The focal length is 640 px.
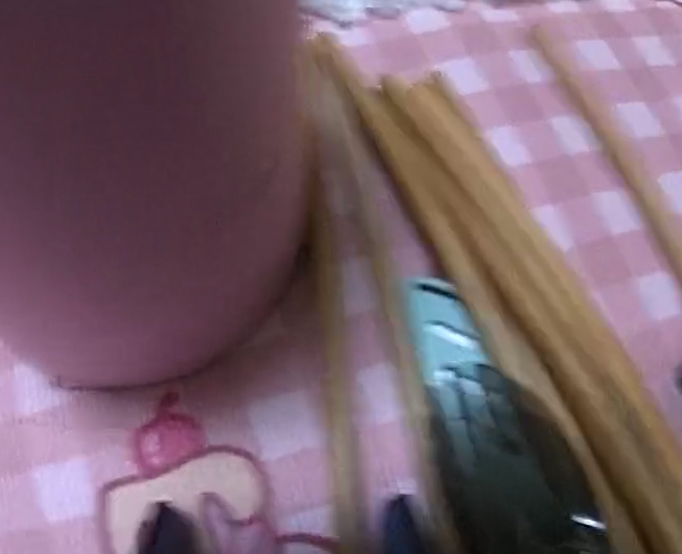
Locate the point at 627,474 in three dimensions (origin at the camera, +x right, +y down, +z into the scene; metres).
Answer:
(0.060, 0.039, 0.120)

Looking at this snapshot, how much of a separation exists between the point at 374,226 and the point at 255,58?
0.259 feet

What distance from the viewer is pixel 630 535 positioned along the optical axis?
0.116 m

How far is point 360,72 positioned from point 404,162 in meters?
0.033

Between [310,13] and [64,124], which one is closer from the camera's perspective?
[64,124]

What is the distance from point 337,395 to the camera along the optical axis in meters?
0.132

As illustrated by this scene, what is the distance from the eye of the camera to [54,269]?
0.256ft

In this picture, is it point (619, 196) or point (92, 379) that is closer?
point (92, 379)

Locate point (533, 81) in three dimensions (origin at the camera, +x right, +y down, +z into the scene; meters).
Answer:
(0.054, -0.056, 0.170)

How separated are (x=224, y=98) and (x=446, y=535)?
0.090m

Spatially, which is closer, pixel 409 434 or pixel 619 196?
pixel 409 434

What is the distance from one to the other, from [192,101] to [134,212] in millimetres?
17

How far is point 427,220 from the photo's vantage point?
14.5 centimetres

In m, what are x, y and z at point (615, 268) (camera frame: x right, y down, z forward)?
(0.068, -0.004, 0.149)

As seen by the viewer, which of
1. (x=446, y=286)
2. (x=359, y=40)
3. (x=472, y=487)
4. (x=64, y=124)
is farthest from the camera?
(x=359, y=40)

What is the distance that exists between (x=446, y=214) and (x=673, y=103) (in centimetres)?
9.1

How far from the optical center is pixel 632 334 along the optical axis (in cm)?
14.2

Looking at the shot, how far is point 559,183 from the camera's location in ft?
0.515

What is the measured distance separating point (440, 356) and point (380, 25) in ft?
0.323

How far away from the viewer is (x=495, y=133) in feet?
0.530

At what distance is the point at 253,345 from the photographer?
135 millimetres

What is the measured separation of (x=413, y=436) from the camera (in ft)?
0.424

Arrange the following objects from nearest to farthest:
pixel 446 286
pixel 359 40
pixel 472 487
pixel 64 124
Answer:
pixel 64 124 → pixel 472 487 → pixel 446 286 → pixel 359 40
